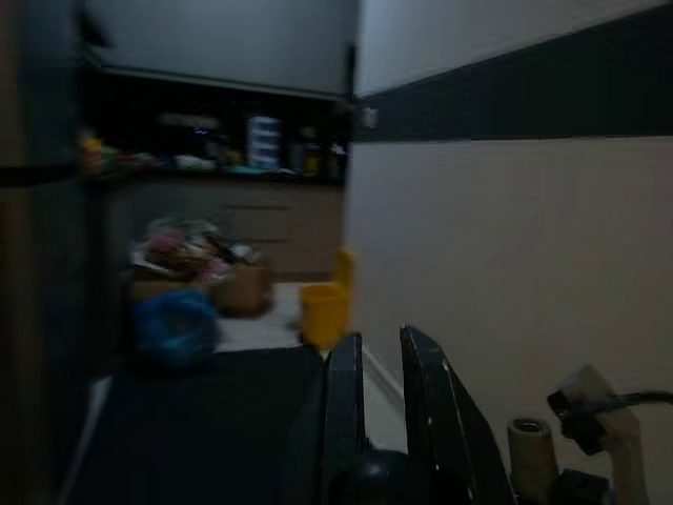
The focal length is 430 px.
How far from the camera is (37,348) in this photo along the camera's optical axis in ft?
3.06

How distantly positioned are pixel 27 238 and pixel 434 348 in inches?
41.38

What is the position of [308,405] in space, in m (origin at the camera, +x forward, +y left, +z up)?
(0.088, 0.007, -0.032)

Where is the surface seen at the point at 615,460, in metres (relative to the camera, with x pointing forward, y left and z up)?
(0.252, -0.166, -0.126)

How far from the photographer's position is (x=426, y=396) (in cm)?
8.5

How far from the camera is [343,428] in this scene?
8.3 centimetres

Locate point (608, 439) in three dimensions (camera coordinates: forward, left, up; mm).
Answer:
(250, -160, -112)

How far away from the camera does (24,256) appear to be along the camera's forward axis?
2.944ft

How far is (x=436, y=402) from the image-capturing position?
8.4 centimetres

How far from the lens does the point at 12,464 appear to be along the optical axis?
0.96m

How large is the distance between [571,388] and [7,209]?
1047 millimetres

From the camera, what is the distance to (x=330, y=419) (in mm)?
83

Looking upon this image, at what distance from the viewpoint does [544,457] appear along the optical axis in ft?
0.93

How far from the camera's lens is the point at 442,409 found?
0.08m

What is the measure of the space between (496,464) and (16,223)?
1076 mm

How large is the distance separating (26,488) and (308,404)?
4.137 ft
